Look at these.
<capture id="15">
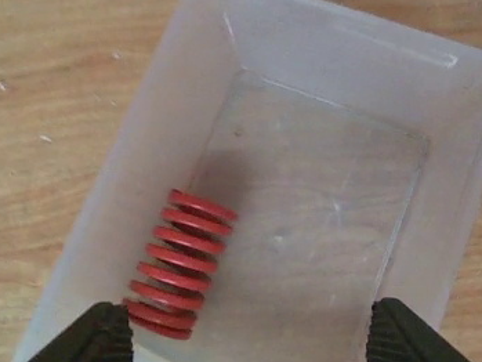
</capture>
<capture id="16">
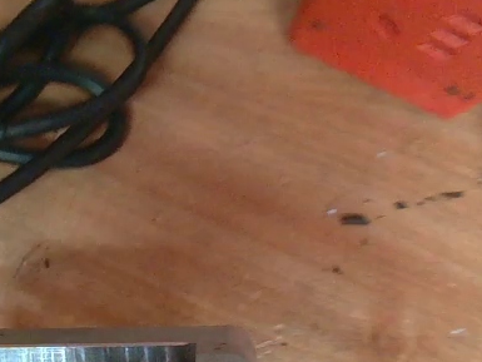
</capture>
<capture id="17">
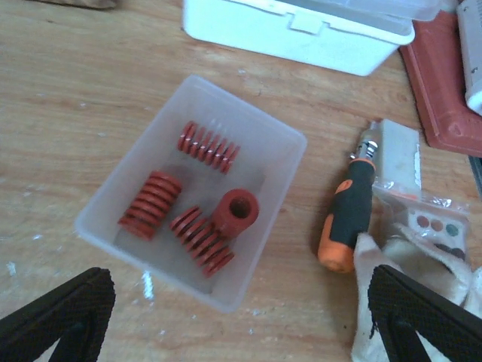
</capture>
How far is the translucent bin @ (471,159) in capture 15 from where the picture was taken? Looks like 15.9 centimeters.
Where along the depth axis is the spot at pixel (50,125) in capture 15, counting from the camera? About 25.0 centimeters.
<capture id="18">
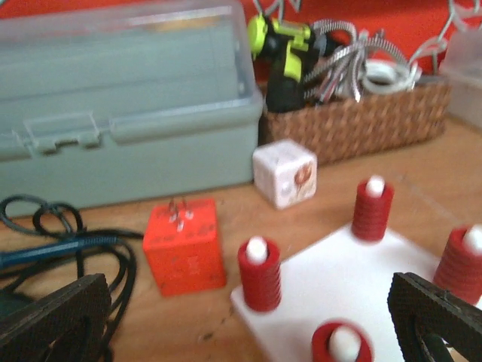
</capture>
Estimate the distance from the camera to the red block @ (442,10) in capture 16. I'd estimate 11.6 centimeters.
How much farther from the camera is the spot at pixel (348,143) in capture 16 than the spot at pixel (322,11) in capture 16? It's 2.1 centimeters deeper.
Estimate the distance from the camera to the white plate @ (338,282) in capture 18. The white plate @ (338,282) in capture 18 sits about 23.6 centimeters away.
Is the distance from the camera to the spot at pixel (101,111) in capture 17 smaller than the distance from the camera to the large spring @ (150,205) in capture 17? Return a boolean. False
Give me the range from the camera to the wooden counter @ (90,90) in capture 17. The depth is 28.2 centimeters.
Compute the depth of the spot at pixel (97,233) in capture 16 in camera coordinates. The depth is 13.6 centimeters.
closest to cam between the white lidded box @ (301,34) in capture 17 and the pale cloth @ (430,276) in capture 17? The pale cloth is nearer.
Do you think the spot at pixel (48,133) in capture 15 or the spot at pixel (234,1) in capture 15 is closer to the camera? That would be the spot at pixel (234,1) in capture 15.
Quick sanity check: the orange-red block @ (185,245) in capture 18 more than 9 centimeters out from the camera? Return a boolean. True
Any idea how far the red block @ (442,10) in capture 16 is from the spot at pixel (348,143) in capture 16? Just about 4.7 centimeters.
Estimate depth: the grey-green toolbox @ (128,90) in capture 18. About 30.7 centimeters from the camera.
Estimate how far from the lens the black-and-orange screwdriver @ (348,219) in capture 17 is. Around 25.8 centimeters.
